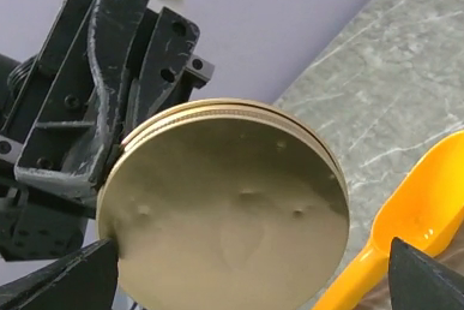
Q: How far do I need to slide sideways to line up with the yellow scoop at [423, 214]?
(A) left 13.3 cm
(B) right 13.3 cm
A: (B)
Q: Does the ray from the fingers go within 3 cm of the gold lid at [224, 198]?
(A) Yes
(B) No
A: (A)
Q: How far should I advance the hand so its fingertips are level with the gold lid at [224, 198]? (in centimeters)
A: 0.9 cm
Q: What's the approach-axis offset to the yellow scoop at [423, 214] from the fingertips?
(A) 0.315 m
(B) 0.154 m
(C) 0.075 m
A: (B)
